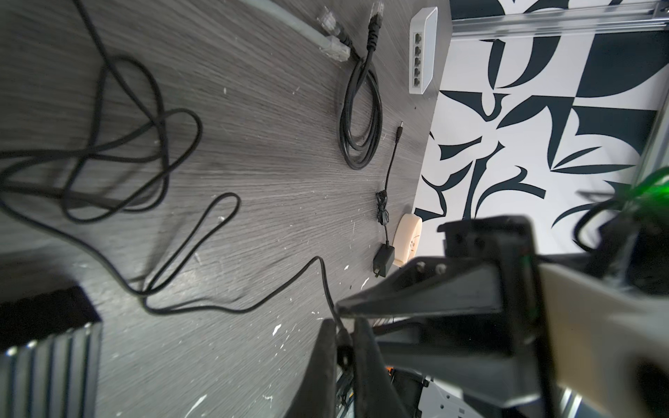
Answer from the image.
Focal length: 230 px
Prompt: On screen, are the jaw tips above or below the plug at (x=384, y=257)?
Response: Below

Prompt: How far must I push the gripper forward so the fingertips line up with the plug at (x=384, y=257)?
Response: 11.5 inches

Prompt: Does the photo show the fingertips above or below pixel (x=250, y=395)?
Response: Above

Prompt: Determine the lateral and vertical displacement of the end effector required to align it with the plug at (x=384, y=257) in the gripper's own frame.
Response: Right by 3.3 inches; down by 8.0 inches

